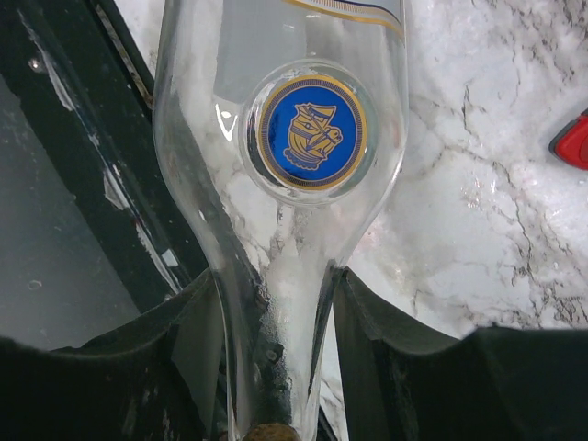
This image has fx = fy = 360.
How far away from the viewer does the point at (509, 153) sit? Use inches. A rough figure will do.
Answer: Approximately 8 in
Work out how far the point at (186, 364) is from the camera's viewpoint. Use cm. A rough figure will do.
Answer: Approximately 8 cm
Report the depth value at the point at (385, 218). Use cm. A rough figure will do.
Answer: Approximately 25 cm
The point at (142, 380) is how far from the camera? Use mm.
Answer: Approximately 62 mm
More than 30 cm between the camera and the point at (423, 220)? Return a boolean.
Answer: False
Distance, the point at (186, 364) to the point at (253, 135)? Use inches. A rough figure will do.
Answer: Approximately 2 in
